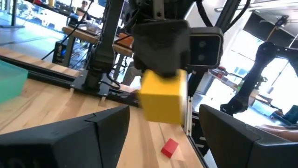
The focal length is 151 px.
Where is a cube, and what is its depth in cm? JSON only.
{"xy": [162, 95], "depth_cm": 9.9}
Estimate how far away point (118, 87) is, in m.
0.592
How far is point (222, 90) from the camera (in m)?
3.437
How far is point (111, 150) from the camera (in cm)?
7.0
